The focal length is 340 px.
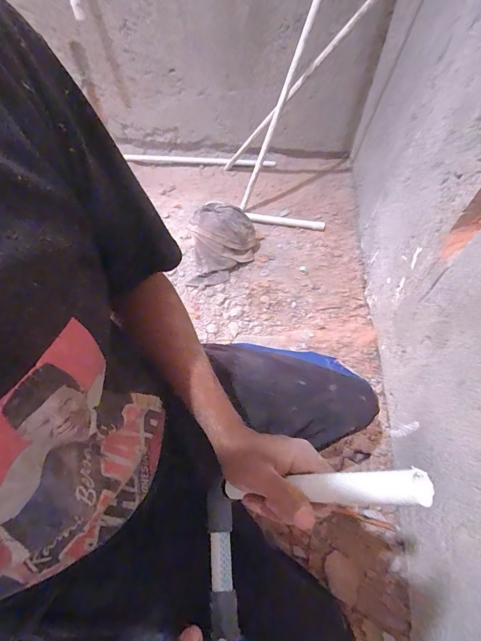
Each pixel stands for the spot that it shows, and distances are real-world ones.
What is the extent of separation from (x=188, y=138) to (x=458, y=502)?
4.333 ft

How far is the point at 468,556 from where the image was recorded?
437 millimetres

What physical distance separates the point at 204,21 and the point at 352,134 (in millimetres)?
582

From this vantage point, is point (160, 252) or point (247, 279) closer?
point (160, 252)

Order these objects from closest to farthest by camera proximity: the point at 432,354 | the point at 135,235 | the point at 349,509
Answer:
the point at 135,235, the point at 432,354, the point at 349,509

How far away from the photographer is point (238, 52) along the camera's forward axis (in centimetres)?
107.5

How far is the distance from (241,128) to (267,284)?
2.174 feet

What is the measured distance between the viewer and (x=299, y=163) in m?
1.308

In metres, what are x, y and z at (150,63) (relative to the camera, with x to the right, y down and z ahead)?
(-0.290, -0.822, 1.075)

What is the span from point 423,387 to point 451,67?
0.551 m

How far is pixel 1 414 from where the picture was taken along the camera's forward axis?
187 millimetres

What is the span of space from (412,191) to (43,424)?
766 mm

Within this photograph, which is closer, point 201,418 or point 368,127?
point 201,418

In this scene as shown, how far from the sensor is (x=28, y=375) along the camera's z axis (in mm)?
195

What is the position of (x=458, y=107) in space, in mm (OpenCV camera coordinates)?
(355, -348, 571)

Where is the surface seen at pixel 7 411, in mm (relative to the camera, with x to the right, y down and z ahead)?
(-135, 53, 189)

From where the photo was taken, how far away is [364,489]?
0.809ft

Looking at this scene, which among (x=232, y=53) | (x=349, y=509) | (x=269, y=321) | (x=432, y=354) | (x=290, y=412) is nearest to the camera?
(x=290, y=412)

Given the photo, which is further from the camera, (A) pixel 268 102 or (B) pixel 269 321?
(A) pixel 268 102

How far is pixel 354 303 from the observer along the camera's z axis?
94.5cm

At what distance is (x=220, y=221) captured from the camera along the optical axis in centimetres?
96.6

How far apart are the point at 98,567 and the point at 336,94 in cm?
136.2

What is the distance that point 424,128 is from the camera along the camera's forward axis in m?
0.682
